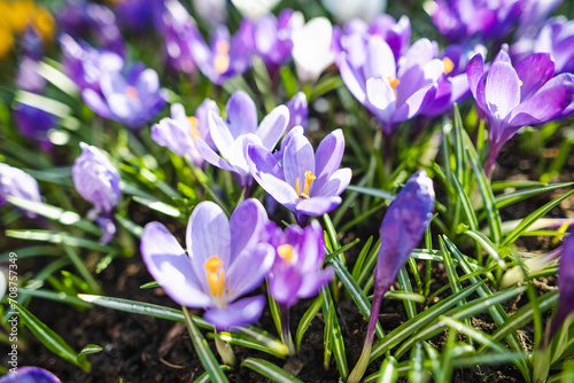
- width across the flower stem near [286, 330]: 0.3 cm
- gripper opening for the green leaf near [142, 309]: 0.5 cm
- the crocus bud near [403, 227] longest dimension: 4.4 cm
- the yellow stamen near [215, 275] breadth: 0.7 cm
